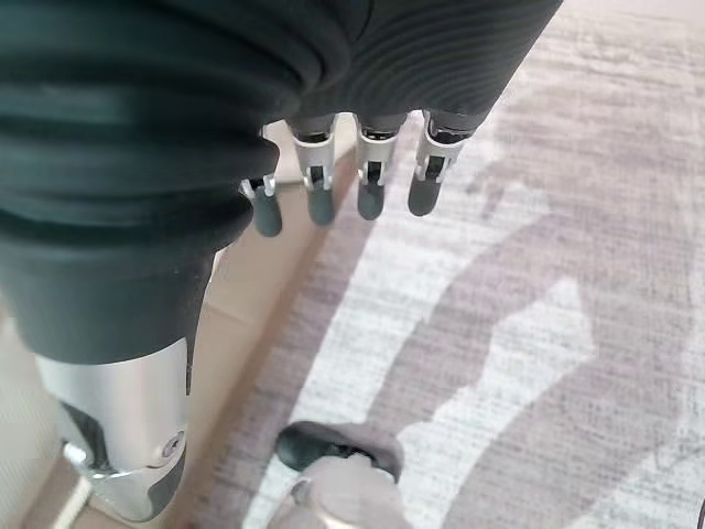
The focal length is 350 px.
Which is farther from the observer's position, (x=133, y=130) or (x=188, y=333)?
(x=188, y=333)

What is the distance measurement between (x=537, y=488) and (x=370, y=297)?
1.335ft

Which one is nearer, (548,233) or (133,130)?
(133,130)

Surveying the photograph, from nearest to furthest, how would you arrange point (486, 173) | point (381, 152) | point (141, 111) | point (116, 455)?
point (141, 111)
point (116, 455)
point (381, 152)
point (486, 173)

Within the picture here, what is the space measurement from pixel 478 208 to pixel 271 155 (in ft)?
2.425

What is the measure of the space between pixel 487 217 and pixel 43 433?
2.483 feet

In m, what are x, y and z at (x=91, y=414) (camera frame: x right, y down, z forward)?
(-0.047, 0.026, 0.067)

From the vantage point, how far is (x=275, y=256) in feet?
1.462

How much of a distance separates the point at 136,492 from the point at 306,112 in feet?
0.354

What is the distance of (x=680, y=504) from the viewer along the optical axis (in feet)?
1.728

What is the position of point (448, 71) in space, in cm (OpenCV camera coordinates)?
(2.8, -5.1, 8.4)

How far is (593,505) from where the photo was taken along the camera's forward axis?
21.02 inches

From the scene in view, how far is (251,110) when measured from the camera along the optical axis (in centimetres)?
6.3

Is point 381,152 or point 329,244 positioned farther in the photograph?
point 329,244

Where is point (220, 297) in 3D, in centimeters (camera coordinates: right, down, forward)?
(-13.5, 1.8, 40.8)

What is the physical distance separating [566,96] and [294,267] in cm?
83.2

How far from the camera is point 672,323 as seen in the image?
0.624 m

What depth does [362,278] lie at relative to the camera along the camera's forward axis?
68.6 centimetres

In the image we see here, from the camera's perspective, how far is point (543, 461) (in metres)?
0.559

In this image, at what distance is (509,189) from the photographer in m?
0.745

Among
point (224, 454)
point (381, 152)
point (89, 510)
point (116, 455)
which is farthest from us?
point (224, 454)

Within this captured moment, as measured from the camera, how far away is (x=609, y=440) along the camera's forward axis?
22.25 inches

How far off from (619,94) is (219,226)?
1.123 meters
